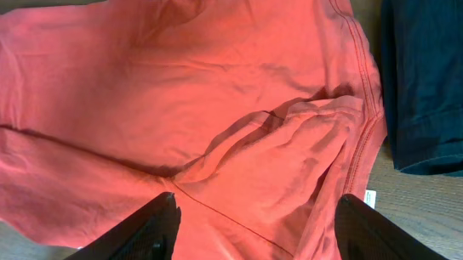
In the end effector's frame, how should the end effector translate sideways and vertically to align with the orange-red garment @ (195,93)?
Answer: 7.8 cm left; 5.8 cm down.
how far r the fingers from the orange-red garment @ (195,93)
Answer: 26.8 cm.
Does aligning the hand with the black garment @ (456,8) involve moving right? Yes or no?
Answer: Yes.
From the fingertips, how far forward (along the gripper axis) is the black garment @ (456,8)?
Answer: 17.7 cm.
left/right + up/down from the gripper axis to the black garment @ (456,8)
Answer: 17.0 cm right; 5.0 cm up.
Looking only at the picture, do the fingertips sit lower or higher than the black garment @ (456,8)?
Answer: Lower.
